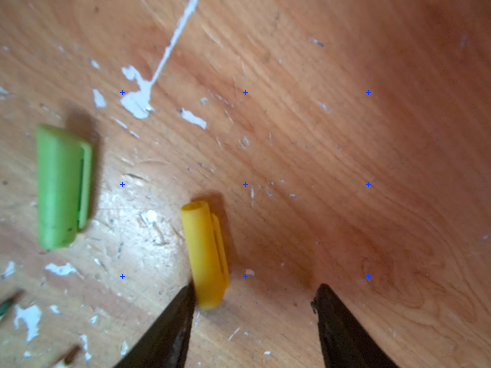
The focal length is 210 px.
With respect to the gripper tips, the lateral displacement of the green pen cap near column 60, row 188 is 2.7 in to the left.
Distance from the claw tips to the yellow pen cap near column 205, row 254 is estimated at 1.2 in.
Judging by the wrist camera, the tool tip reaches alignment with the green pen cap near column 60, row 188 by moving up.
